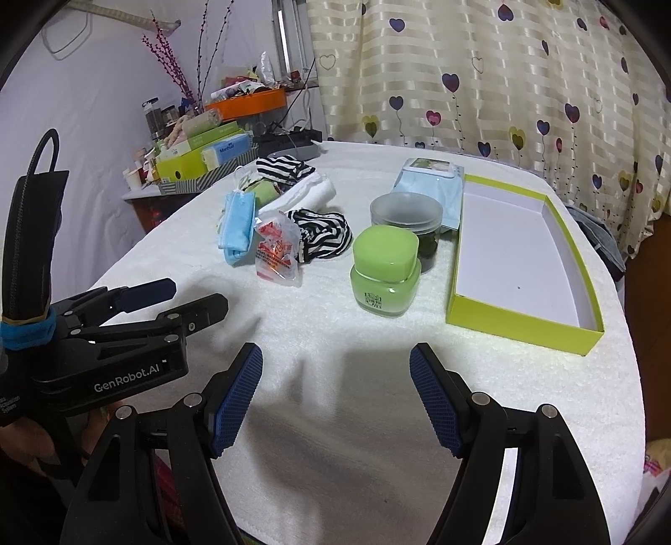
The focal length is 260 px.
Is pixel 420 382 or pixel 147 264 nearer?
pixel 420 382

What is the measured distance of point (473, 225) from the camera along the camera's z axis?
0.956ft

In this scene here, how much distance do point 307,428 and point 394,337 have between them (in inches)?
3.71

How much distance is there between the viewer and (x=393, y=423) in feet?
0.473

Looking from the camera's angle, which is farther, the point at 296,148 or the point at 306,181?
the point at 296,148

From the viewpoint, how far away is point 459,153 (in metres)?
0.692

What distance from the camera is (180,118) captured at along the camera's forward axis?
0.823m

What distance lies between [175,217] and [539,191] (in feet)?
2.401

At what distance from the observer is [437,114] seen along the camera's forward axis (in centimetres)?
62.2

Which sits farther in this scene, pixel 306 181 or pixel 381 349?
pixel 306 181

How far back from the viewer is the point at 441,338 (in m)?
0.187

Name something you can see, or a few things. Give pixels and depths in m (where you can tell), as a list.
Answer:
- heart-print curtain (482, 71)
- green jar (386, 273): 0.178 m
- dark lidded tub (407, 218): 0.212 m
- open lime-green box (524, 256): 0.240 m

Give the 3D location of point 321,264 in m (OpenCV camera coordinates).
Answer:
(-0.013, -0.017, 0.269)

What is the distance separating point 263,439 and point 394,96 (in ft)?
2.713

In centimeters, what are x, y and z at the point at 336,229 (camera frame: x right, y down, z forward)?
(0.3, -5.6, 27.5)

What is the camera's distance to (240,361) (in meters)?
0.096

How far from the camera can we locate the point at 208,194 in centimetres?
48.9

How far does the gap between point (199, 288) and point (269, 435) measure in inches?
7.35
